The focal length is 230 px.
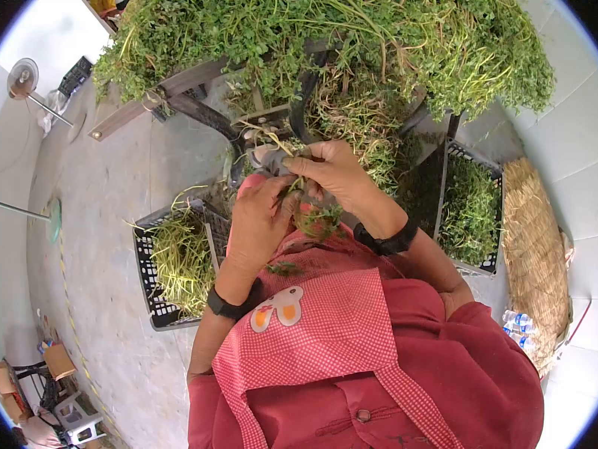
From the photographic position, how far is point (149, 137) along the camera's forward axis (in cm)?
121.9

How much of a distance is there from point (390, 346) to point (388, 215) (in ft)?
0.514

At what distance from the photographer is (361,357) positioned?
178 mm

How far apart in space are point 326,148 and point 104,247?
4.993 ft

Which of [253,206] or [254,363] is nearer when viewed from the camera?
[254,363]

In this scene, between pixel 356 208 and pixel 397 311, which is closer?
pixel 397 311

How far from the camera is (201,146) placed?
3.755 ft

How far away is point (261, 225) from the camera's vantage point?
10.22 inches

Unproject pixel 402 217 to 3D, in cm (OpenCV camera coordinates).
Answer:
(13.3, -0.9, 27.6)

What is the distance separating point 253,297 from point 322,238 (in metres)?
0.154

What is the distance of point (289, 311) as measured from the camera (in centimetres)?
23.1

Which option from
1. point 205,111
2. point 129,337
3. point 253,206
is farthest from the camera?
point 129,337

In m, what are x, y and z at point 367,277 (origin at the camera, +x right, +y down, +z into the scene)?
(0.080, 0.061, 0.253)

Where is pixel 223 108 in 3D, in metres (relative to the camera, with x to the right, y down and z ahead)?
(-0.436, -0.676, 1.169)

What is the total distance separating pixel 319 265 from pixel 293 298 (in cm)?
9.4

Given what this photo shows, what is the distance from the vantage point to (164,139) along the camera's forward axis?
1192 mm

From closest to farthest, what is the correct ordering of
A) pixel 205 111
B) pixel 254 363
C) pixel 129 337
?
pixel 254 363 < pixel 205 111 < pixel 129 337

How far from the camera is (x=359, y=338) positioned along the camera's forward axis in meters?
0.194

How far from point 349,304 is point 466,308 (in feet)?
0.538

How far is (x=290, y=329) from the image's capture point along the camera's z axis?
211 mm

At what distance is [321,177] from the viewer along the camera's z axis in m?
0.274

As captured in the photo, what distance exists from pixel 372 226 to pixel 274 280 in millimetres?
164
